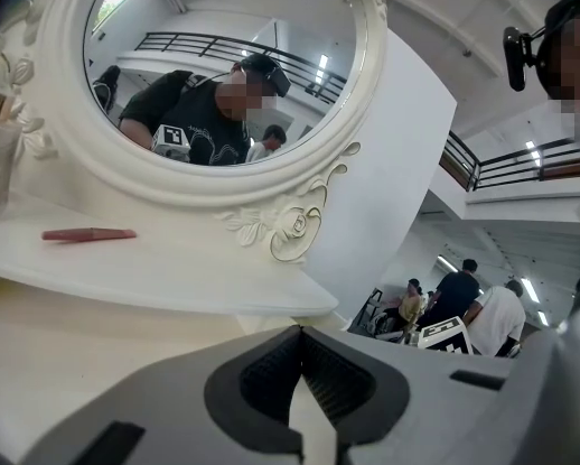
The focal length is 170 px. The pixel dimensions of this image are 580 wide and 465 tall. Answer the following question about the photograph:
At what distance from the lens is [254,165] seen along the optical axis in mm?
240

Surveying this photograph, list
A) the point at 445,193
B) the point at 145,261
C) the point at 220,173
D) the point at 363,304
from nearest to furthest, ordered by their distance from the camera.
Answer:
the point at 145,261
the point at 220,173
the point at 363,304
the point at 445,193

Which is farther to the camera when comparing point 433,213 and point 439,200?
point 433,213

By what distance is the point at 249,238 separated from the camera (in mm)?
282

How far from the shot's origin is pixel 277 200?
0.288 m

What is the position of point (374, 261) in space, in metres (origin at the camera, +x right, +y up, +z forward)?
(0.335, -0.113, 0.617)

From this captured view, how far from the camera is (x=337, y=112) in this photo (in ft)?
0.996

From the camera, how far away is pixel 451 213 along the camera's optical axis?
2122 mm

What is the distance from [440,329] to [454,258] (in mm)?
4832

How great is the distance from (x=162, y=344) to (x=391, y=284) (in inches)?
150.02

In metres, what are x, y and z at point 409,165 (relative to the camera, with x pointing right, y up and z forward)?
(0.479, 0.281, 0.578)

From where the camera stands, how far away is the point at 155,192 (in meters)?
0.164

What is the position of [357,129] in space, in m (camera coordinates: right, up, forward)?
(0.140, 0.220, 0.315)

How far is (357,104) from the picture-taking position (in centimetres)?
29.0

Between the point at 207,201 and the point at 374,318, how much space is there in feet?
9.769

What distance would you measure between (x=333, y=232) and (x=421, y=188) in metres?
0.452

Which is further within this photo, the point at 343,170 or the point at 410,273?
the point at 410,273

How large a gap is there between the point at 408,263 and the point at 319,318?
3.789 m

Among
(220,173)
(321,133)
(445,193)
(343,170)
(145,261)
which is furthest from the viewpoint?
(445,193)

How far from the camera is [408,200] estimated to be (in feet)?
1.965

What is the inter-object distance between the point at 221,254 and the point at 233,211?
0.239 ft

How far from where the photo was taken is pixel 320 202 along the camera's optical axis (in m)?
0.354
